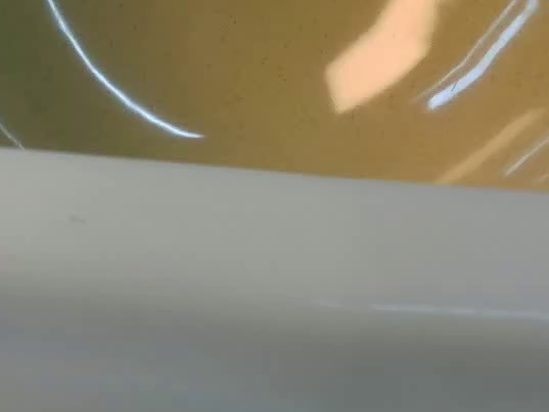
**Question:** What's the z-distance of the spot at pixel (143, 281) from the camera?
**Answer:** ~10.8 centimeters

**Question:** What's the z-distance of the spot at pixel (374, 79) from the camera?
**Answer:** ~34.7 centimeters

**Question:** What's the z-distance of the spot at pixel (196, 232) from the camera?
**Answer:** ~11.4 centimeters

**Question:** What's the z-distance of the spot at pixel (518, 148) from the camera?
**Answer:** ~29.3 centimeters

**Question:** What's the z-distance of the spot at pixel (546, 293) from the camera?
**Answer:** ~11.4 centimeters

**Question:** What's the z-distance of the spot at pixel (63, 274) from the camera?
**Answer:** ~10.8 centimeters

